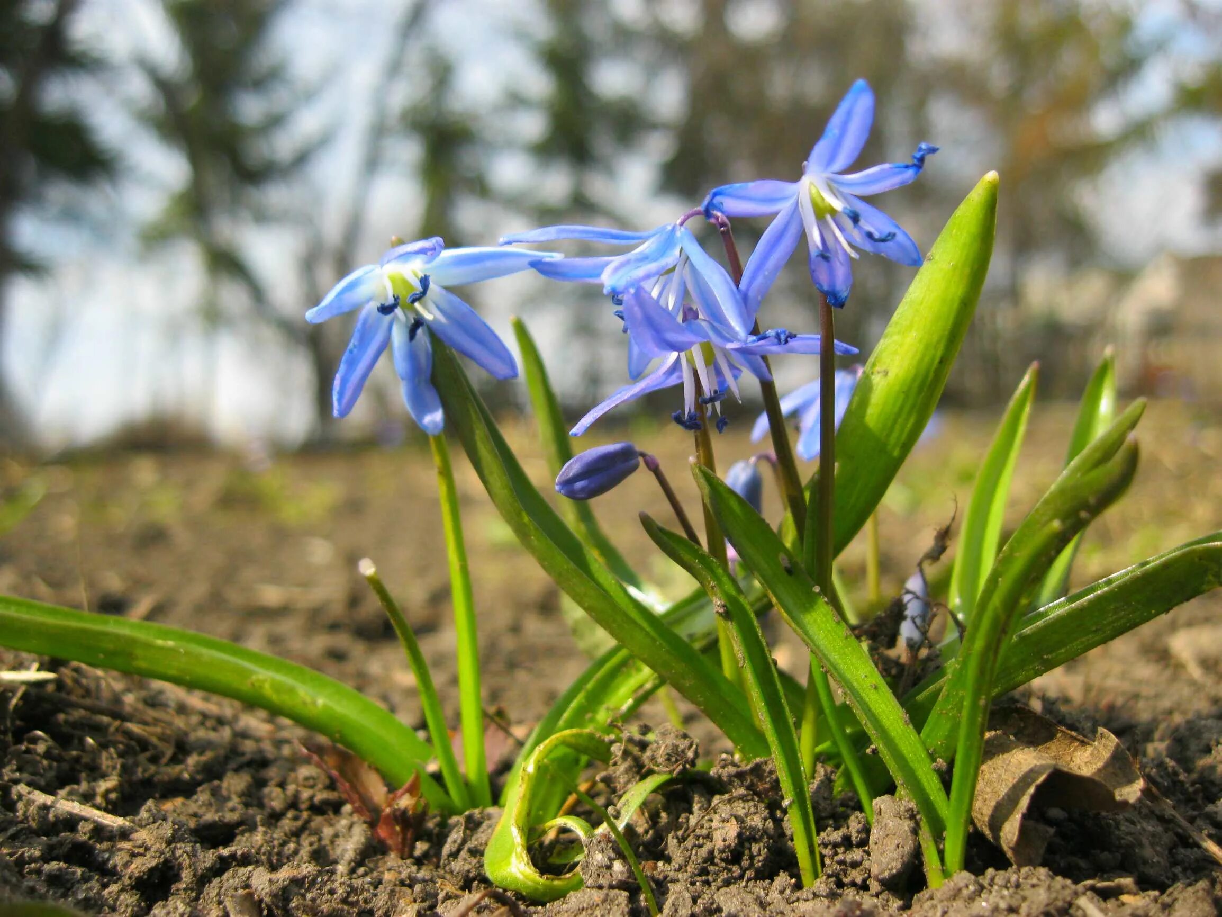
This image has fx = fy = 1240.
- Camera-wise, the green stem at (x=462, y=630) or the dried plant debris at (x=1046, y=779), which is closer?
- That would be the dried plant debris.
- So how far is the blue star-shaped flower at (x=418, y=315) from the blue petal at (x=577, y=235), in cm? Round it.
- It comes to 3 centimetres.
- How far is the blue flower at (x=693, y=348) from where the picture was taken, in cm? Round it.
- Roughly 16 centimetres.
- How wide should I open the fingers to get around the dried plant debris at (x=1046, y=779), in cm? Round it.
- Something like 2 centimetres.
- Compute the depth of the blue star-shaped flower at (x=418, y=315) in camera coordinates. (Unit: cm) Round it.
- Roughly 18 centimetres from the viewpoint.
